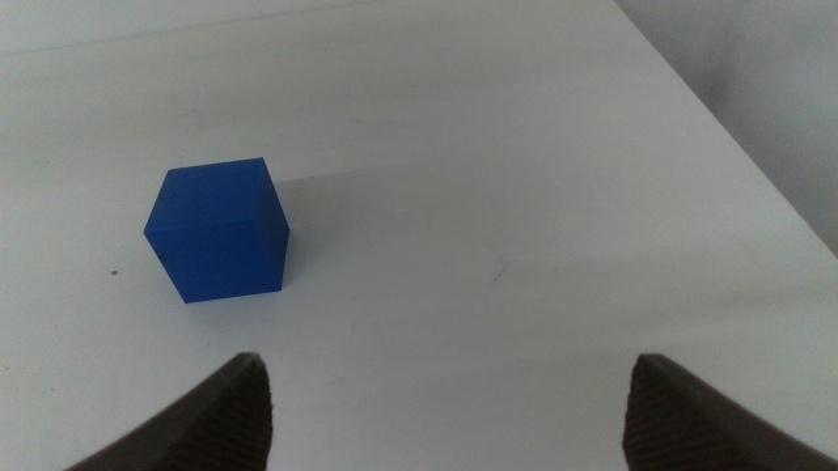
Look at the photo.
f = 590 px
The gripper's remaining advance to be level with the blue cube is 16.0 cm.
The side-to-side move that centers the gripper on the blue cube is 10.1 cm to the left.
